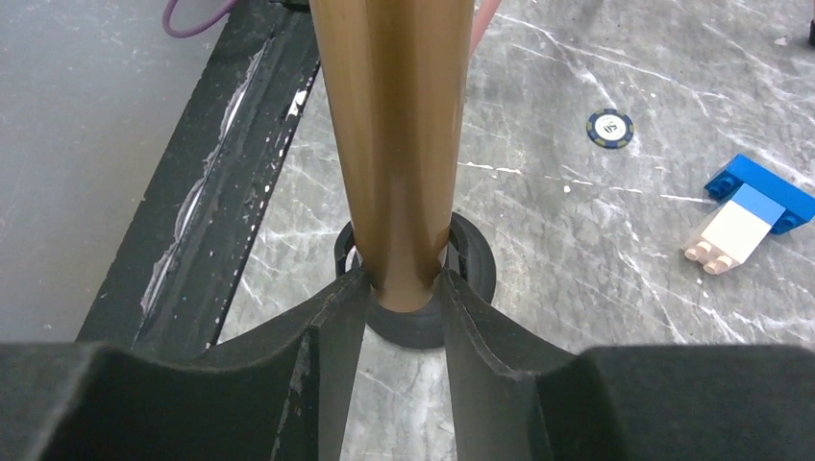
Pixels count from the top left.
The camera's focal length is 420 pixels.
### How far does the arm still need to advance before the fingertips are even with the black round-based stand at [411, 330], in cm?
6.1

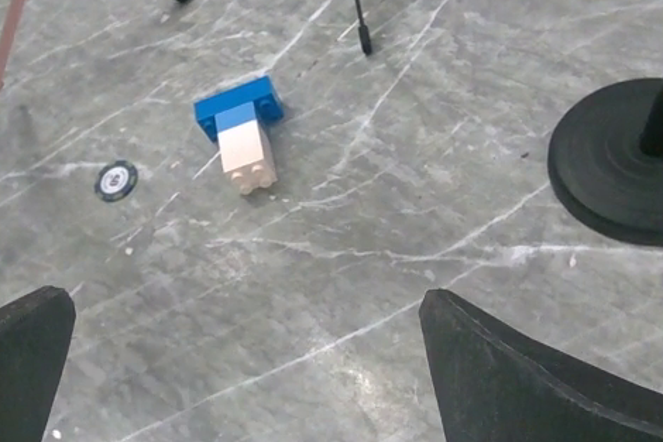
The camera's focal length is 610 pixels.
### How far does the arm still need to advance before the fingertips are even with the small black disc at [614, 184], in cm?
17.2

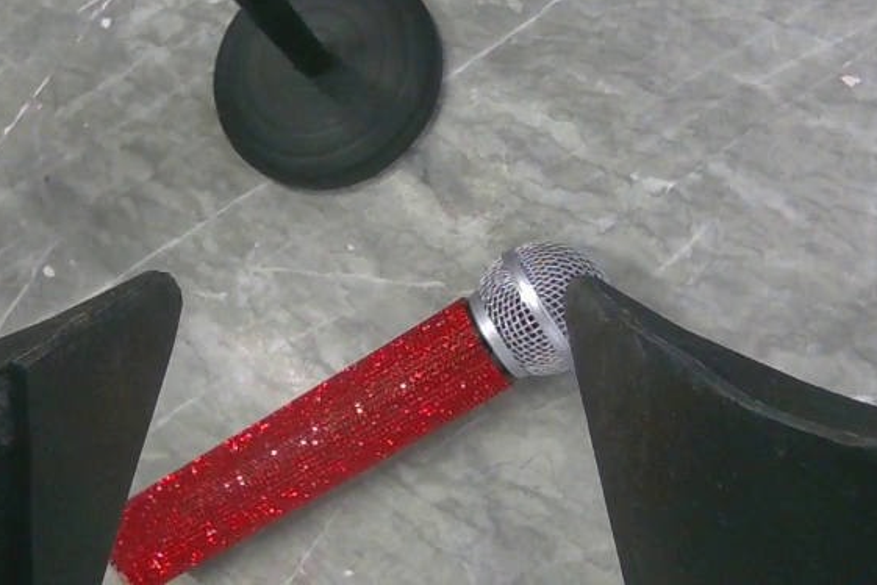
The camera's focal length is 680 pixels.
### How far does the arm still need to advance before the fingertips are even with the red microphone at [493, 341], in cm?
4.0

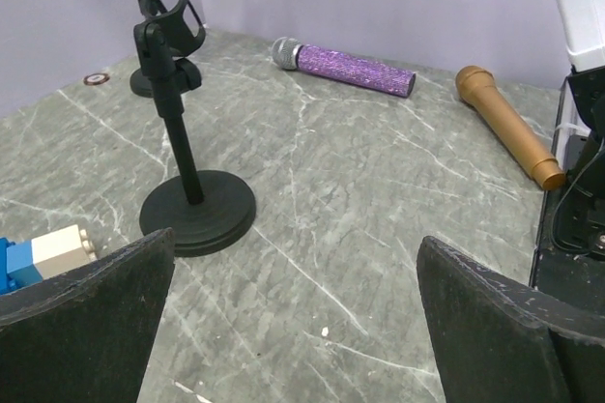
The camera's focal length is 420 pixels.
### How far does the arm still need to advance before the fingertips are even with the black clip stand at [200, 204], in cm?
16.9

